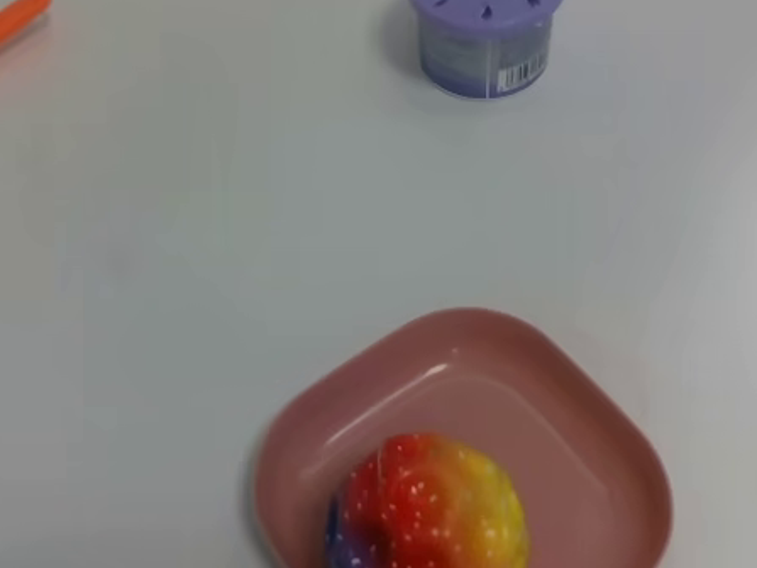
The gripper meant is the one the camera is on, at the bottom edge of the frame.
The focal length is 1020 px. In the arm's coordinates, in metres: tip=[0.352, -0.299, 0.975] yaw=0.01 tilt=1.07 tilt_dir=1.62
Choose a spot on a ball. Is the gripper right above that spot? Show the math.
Ball: at (425, 543)
Going straight down, the gripper lands: below the picture
Offset right in the picture ~ -0.001 m
Offset up in the picture ~ 0.084 m
Picture right, in the arm's axes = (cos(yaw), sin(yaw)) = (cos(0.01), sin(0.01)) = (1.000, 0.010)
Picture up, in the arm's axes = (-sin(yaw), cos(yaw)) = (-0.010, 1.000)
Move = offset right * picture right + offset up * picture up = -0.001 * (1.000, 0.010) + 0.084 * (-0.010, 1.000) = (-0.002, 0.084) m
Target = tip + move = (0.352, -0.299) + (-0.002, 0.084) = (0.350, -0.215) m
Length of the move = sqrt((-0.002)**2 + 0.084**2) = 0.084 m
Lined up (within 0.02 m)? 0.084 >= 0.02, so no
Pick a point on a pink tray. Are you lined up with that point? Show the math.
Pink tray: at (475, 375)
Going straight down, the gripper lands: below the picture
Offset right in the picture ~ 0.021 m
Offset up in the picture ~ 0.179 m
Picture right, in the arm's axes = (cos(yaw), sin(yaw)) = (cos(0.01), sin(0.01)) = (1.000, 0.010)
Picture up, in the arm's axes = (-sin(yaw), cos(yaw)) = (-0.010, 1.000)
Move = offset right * picture right + offset up * picture up = 0.021 * (1.000, 0.010) + 0.179 * (-0.010, 1.000) = (0.019, 0.179) m
Target = tip + move = (0.352, -0.299) + (0.019, 0.179) = (0.371, -0.120) m
Length of the move = sqrt(0.019**2 + 0.179**2) = 0.180 m
Lined up (within 0.02 m)? 0.180 >= 0.02, so no
